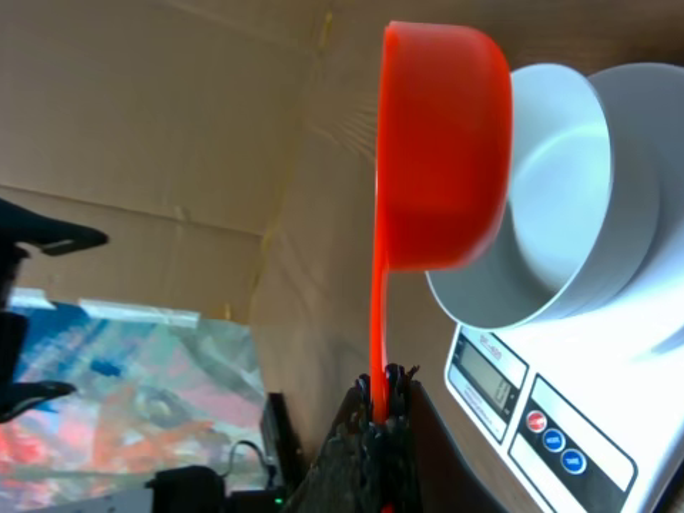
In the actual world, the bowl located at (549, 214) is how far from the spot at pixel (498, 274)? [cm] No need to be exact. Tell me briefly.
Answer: Straight line: 4 centimeters.
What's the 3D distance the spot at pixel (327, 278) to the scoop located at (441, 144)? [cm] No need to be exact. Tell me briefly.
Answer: 54 centimeters
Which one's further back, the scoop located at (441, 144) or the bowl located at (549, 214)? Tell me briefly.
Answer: The bowl, by depth.
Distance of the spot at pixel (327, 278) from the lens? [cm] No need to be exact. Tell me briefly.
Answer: That's 64 centimeters.
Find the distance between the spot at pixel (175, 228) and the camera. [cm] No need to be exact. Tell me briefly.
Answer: It's roughly 97 centimeters from the lens.
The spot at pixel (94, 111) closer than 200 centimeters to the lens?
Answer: Yes.
